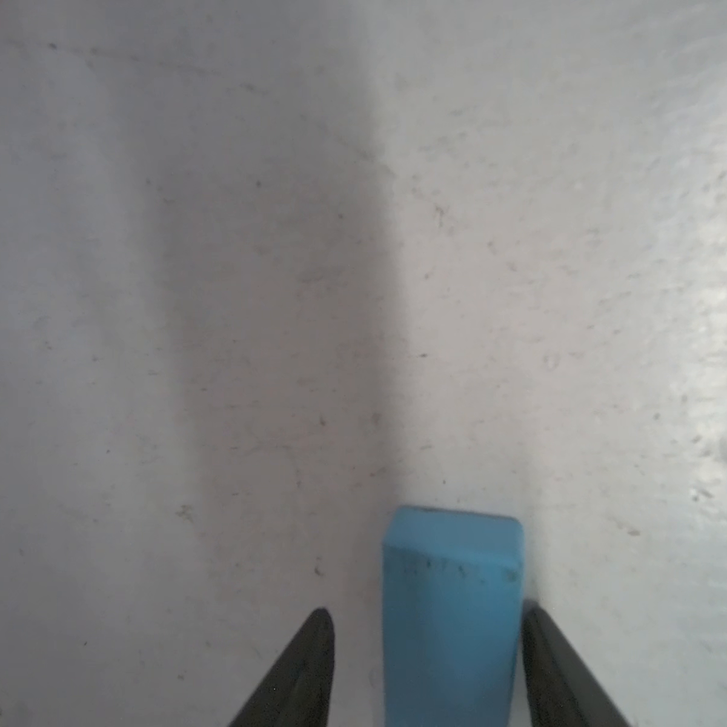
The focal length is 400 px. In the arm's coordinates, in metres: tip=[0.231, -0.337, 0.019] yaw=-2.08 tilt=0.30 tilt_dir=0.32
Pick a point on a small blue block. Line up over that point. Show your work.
Small blue block: pixel (463, 672)
Where the gripper would land: (408, 616)
Offset right in the image ≈ 0.015 m
Offset up in the image ≈ 0.005 m (as if seen from straight overhead; perspective puts the point's pixel below the landing spot)
Image right, in the arm's axes = (cos(yaw), sin(yaw)) = (cos(-2.08), sin(-2.08)) = (-0.487, -0.873)
Image up, in the arm's axes = (-sin(yaw), cos(yaw)) = (0.873, -0.487)
Move = offset right × image right + offset up × image up = 0.015 × (-0.487, -0.873) + 0.005 × (0.873, -0.487) = (-0.003, -0.016) m
Target = tip + move = (0.231, -0.337) + (-0.003, -0.016) = (0.228, -0.353) m
Length of the move = √((-0.003)² + (-0.016)²) = 0.016 m
Lined up before moving (within 0.02 m)? 0.016 < 0.02, so yes
